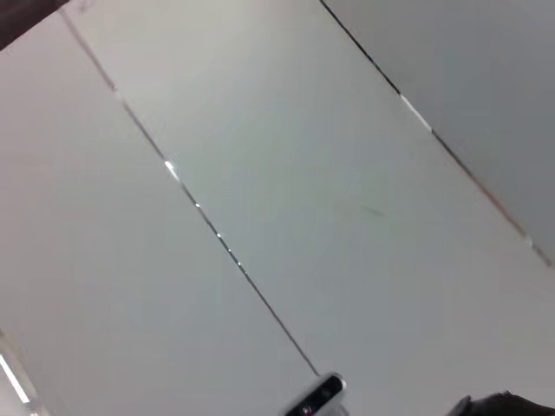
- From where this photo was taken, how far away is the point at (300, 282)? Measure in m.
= 0.849
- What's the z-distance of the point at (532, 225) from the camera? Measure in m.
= 0.831
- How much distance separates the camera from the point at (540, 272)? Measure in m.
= 0.836
